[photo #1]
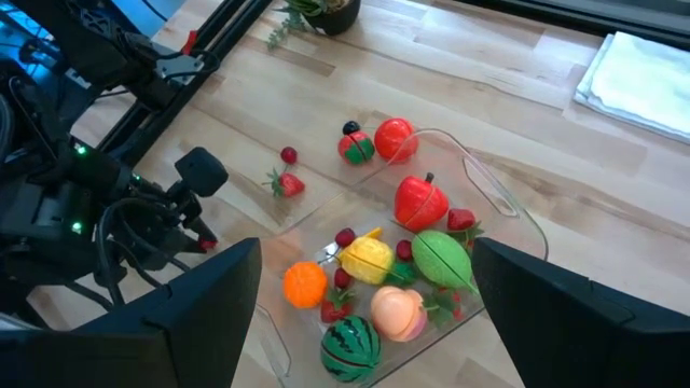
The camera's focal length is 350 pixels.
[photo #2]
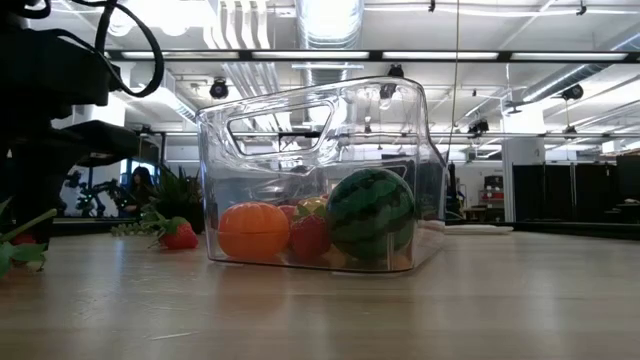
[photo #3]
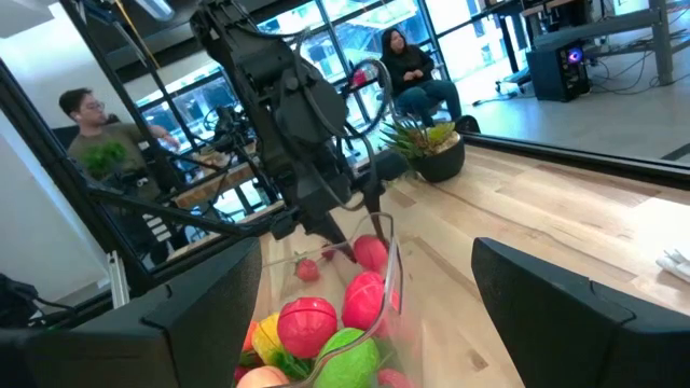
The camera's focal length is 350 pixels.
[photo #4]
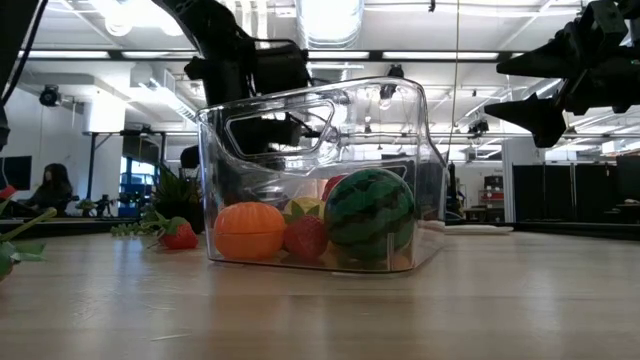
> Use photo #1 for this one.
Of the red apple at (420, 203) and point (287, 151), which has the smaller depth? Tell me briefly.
The red apple at (420, 203), I think.
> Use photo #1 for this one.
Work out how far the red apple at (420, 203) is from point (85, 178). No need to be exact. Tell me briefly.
Close to 32 centimeters.
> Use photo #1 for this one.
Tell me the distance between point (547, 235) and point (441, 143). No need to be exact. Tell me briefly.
Estimated: 16 centimeters.
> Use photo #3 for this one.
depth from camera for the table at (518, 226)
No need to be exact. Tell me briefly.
41 centimeters, roughly.
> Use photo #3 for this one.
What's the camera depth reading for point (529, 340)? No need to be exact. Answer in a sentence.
It's about 8 centimeters away.
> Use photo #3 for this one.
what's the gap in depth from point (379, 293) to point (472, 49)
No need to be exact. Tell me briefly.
About 368 centimeters.
